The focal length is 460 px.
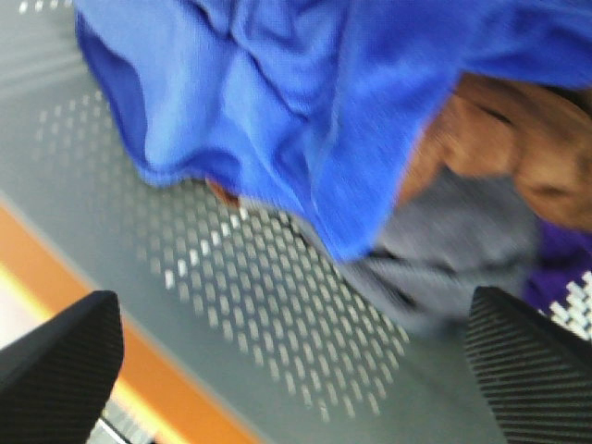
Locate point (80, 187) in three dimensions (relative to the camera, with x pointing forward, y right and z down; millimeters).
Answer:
(263, -122, -8)

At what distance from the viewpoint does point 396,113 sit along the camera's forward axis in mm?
226

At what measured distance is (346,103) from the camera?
0.755ft

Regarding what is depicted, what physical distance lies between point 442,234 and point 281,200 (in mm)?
92

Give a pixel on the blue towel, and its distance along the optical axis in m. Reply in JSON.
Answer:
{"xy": [278, 92], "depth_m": 0.235}

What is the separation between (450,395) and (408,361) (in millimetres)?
28

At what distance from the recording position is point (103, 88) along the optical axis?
273 millimetres

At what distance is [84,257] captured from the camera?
0.239 m

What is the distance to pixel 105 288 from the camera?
0.233m

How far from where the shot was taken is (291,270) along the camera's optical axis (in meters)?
0.283

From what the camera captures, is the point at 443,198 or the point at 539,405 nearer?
the point at 539,405

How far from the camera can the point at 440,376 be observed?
0.866 feet

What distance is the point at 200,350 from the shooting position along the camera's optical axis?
230mm

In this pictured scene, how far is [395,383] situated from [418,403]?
0.015 m

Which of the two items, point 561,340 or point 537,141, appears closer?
point 561,340

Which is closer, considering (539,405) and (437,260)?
(539,405)

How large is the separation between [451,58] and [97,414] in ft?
0.624

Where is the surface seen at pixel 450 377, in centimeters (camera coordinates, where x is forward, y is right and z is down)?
(26.3, 8.9, 10.0)
